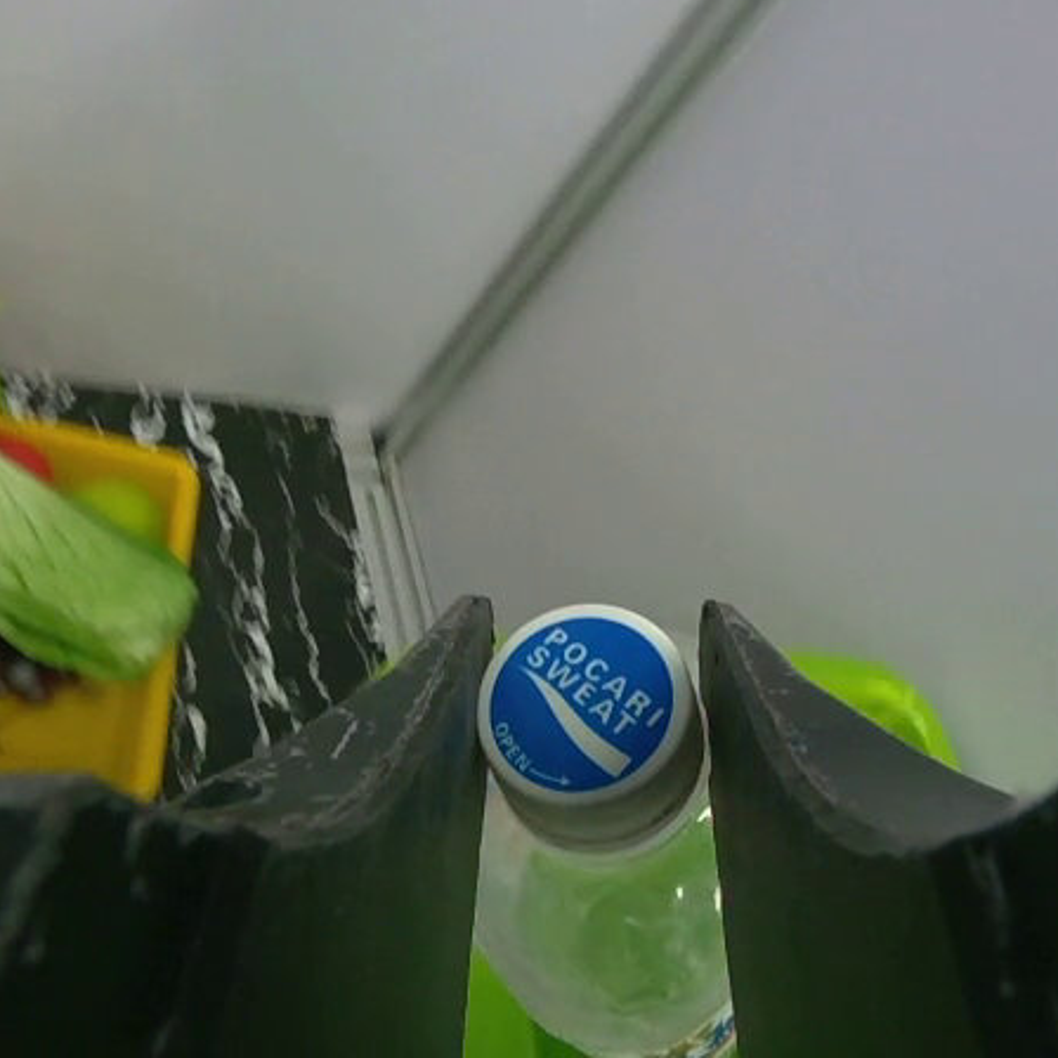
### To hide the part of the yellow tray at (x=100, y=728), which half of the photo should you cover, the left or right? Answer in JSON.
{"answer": "left"}

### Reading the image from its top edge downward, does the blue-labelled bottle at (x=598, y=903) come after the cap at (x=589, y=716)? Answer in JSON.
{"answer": "yes"}

